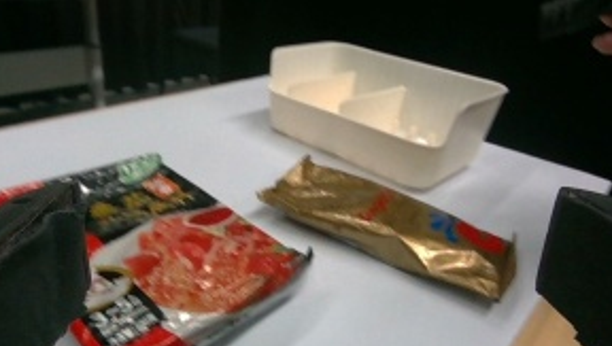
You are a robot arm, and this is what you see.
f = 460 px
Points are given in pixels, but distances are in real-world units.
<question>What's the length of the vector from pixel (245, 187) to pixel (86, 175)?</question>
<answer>13.9 centimetres</answer>
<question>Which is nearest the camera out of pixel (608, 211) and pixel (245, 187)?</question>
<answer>pixel (608, 211)</answer>
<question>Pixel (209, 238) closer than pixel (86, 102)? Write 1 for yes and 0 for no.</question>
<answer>1</answer>
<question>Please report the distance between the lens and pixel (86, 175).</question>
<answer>35.3 centimetres</answer>
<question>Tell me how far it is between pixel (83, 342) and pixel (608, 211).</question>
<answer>21.3 centimetres</answer>
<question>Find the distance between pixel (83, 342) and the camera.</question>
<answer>20.7 centimetres</answer>
